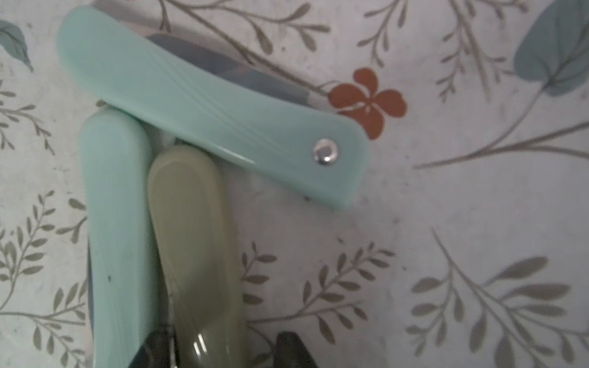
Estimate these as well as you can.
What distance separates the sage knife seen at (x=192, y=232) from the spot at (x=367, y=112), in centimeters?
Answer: 5.9 cm.
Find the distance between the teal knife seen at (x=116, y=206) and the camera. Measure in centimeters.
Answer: 9.6 cm.
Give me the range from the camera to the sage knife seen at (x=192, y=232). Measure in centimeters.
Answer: 9.3 cm.
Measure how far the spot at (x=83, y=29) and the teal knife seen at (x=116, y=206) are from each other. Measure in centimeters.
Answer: 5.2 cm.
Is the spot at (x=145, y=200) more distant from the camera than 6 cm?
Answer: Yes.
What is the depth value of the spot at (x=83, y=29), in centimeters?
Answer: 9.1 cm.
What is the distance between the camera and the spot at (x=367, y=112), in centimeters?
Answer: 10.1 cm.
